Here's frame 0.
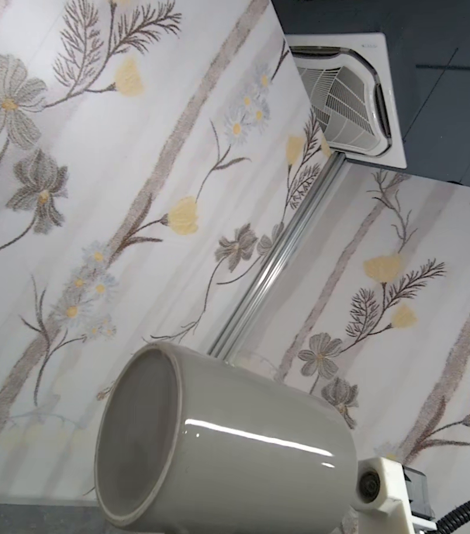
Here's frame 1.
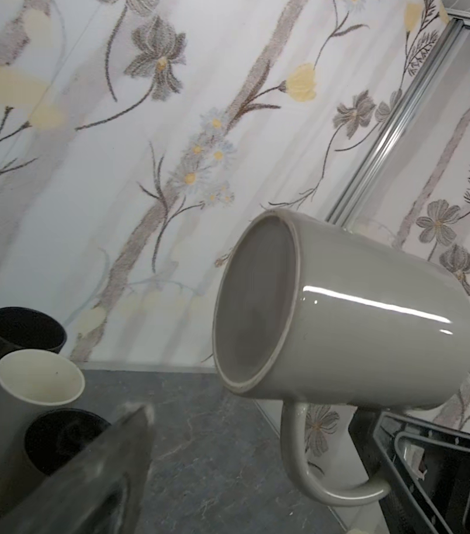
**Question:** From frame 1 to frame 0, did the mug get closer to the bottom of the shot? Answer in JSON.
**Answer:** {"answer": "yes"}

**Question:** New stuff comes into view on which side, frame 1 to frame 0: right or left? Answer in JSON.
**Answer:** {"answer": "right"}

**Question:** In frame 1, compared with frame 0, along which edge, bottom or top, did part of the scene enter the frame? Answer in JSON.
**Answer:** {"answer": "bottom"}

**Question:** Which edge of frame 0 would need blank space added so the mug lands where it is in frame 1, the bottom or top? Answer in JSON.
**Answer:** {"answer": "bottom"}

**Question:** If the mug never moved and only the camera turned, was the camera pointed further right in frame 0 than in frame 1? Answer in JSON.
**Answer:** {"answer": "yes"}

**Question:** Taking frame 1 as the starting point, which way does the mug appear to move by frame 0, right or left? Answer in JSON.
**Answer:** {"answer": "left"}

